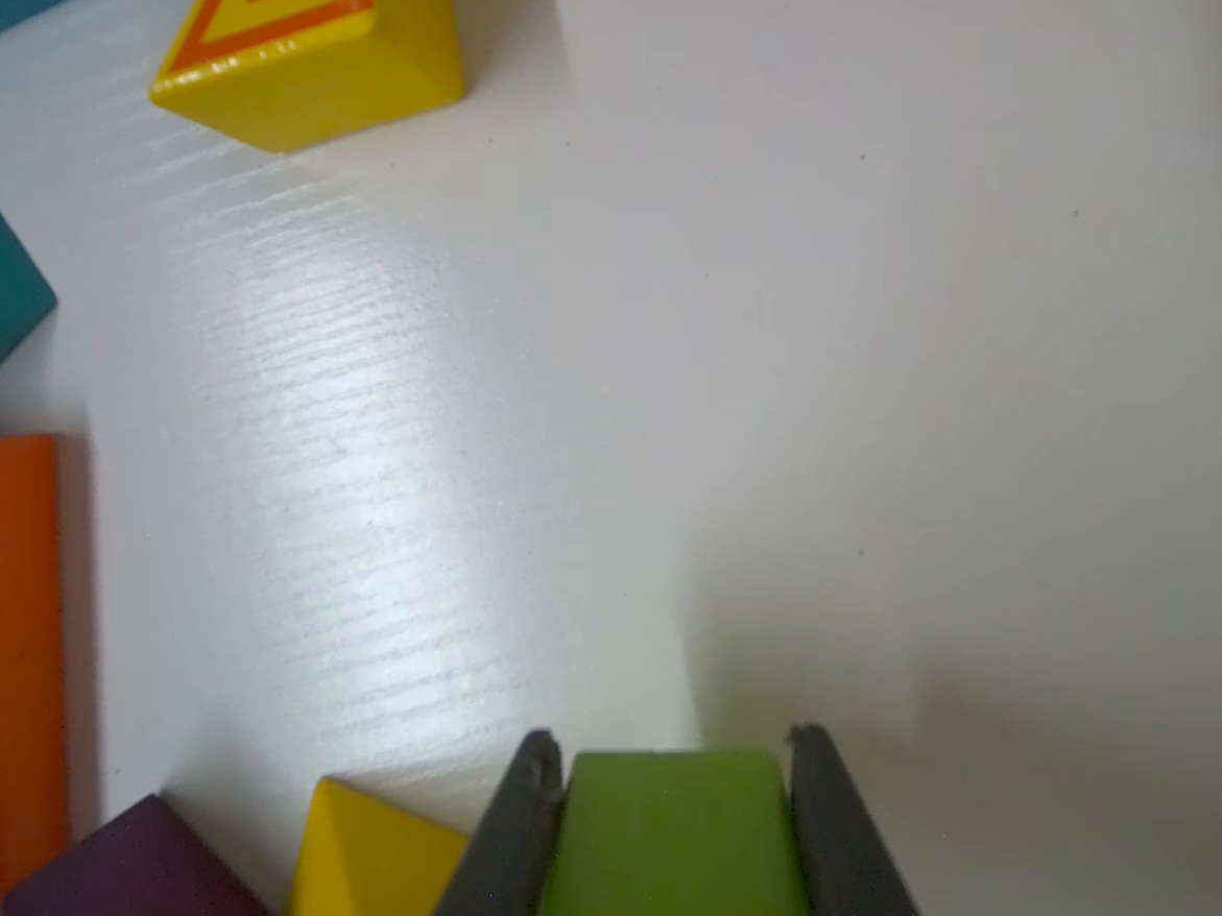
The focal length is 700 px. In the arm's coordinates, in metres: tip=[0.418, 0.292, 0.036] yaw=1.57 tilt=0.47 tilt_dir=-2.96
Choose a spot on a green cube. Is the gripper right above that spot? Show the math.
Green cube: at (675, 914)
Spot straight below the gripper: (668, 778)
Error right in the picture ~ 0.003 m
Error up in the picture ~ 0.000 m
Picture right, in the arm's axes = (cos(yaw), sin(yaw)) = (cos(1.57), sin(1.57)) = (0.001, 1.000)
Picture up, in the arm's axes = (-sin(yaw), cos(yaw)) = (-1.000, 0.001)
Move = error right * picture right + error up * picture up = 0.003 * (0.001, 1.000) + 0.000 * (-1.000, 0.001) = (0.000, 0.003) m
Goal = tip + move = (0.418, 0.292) + (0.000, 0.003) = (0.418, 0.295) m
Distance to move = sqrt(0.000**2 + 0.003**2) = 0.003 m
Lined up (within 0.02 m)? 0.003 < 0.02, so yes
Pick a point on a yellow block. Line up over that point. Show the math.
Yellow block: at (313, 48)
Spot straight below the gripper: (668, 778)
Error right in the picture ~ -0.052 m
Error up in the picture ~ 0.094 m
Picture right, in the arm's axes = (cos(yaw), sin(yaw)) = (cos(1.57), sin(1.57)) = (0.001, 1.000)
Picture up, in the arm's axes = (-sin(yaw), cos(yaw)) = (-1.000, 0.001)
Move = error right * picture right + error up * picture up = -0.052 * (0.001, 1.000) + 0.094 * (-1.000, 0.001) = (-0.094, -0.052) m
Goal = tip + move = (0.418, 0.292) + (-0.094, -0.052) = (0.324, 0.240) m
Distance to move = sqrt((-0.094)**2 + (-0.052)**2) = 0.107 m
Lined up before the move (within 0.02 m)? 0.107 >= 0.02, so no
